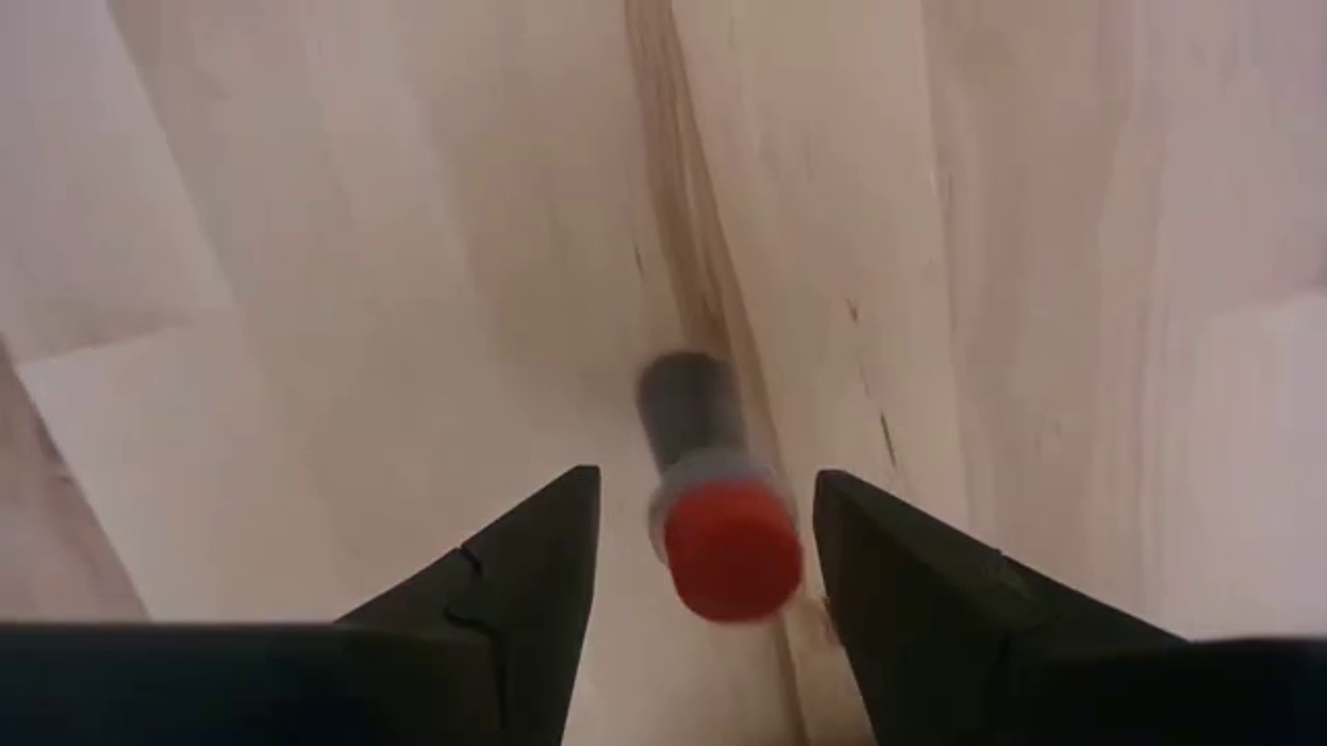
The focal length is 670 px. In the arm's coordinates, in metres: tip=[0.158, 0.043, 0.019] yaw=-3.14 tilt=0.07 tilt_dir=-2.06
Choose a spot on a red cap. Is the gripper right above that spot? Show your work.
Red cap: at (730, 531)
Where the gripper would land: (723, 492)
Gap right in the image ≈ -0.002 m
Gap up in the image ≈ 0.008 m, ignoring height (the point only appears below the landing spot because of the viewpoint)
Image right, in the arm's axes = (cos(yaw), sin(yaw)) = (cos(-3.14), sin(-3.14)) = (-1.000, -0.002)
Image up, in the arm's axes = (-sin(yaw), cos(yaw)) = (0.002, -1.000)
Move = gap right × image right + gap up × image up = -0.002 × (-1.000, -0.002) + 0.008 × (0.002, -1.000) = (0.002, -0.008) m
Goal = tip + move = (0.158, 0.043) + (0.002, -0.008) = (0.160, 0.035) m
Distance to move = √(0.002² + (-0.008)²) = 0.008 m
Lined up (within 0.02 m)? 0.008 < 0.02, so yes
